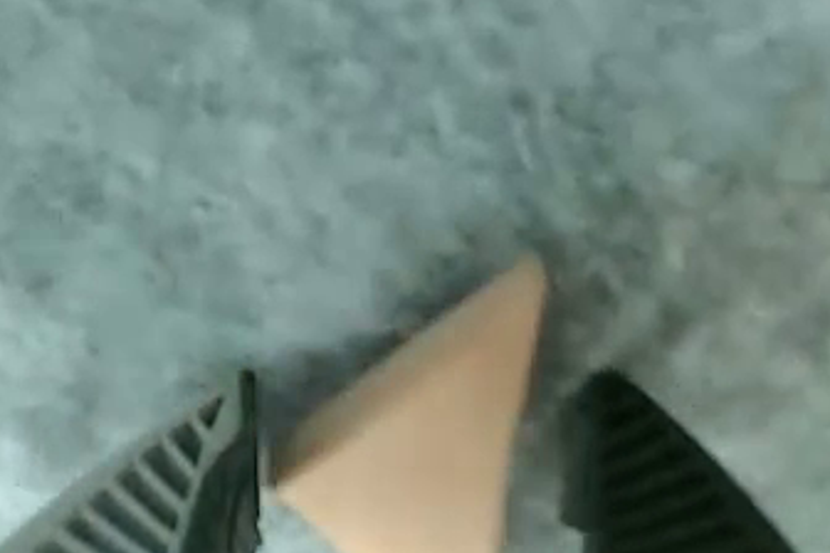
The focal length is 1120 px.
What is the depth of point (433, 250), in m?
0.106
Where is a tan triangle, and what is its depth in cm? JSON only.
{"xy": [423, 453], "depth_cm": 10.5}
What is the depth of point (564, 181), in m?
0.103
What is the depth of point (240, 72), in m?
0.096
